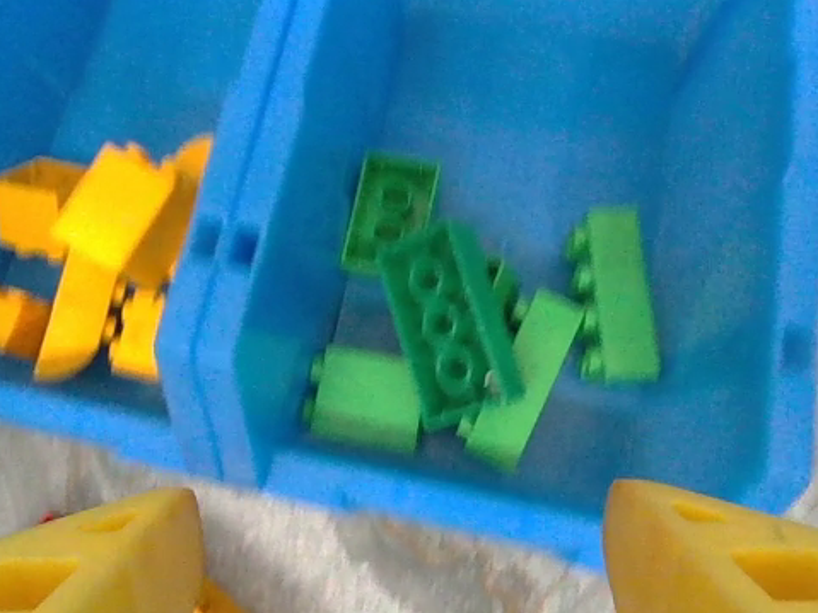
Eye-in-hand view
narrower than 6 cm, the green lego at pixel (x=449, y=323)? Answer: Yes.
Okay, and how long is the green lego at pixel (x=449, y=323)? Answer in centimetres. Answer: Around 6.4 cm.
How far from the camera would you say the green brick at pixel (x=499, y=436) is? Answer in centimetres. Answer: Around 23.4 cm.
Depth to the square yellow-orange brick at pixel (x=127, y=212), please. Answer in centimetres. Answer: Around 23.2 cm.
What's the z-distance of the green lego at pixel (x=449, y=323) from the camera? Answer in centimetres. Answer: Around 23.4 cm.
